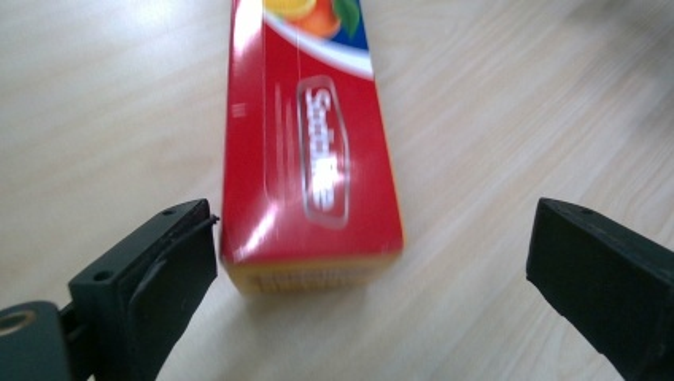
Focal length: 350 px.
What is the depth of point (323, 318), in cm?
13.8
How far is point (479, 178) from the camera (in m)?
0.178
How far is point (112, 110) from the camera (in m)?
0.163
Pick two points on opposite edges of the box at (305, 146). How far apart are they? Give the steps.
True size: about 5.6 cm
Edges: (226, 146), (385, 146)
Apparent size = 385 - 226 = 159 px
